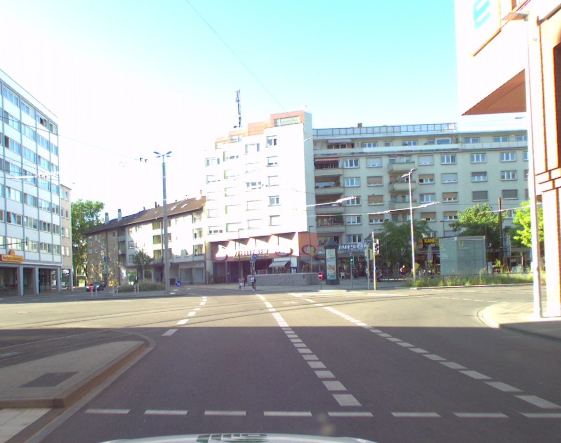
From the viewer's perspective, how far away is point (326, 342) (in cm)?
960

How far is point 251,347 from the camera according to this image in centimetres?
881

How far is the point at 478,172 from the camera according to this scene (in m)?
67.7

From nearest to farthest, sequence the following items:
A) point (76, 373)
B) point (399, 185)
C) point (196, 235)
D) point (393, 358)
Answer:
point (76, 373)
point (393, 358)
point (399, 185)
point (196, 235)

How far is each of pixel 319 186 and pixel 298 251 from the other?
10.4m

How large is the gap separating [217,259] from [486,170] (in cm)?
4186

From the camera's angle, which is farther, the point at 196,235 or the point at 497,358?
the point at 196,235

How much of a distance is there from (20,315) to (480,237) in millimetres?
40179

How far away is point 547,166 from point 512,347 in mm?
6653

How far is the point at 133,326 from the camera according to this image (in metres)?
12.6

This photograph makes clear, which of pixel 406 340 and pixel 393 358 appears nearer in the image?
pixel 393 358

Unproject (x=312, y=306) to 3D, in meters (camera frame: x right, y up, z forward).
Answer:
(1.30, -3.76, 19.21)

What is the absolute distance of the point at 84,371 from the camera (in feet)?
19.4

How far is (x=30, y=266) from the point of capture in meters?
50.1

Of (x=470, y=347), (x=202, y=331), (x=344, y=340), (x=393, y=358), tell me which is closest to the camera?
(x=393, y=358)

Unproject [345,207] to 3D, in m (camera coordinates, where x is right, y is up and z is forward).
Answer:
(8.98, 1.74, 64.88)

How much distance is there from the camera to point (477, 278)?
3426cm

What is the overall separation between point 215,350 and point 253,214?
183 feet

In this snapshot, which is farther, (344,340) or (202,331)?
(202,331)

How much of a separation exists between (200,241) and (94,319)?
56883 millimetres

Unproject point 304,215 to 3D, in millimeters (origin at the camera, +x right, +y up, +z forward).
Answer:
(2846, 683, 60469)

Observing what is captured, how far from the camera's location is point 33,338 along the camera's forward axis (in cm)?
1051

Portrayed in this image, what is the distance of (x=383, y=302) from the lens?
19886mm
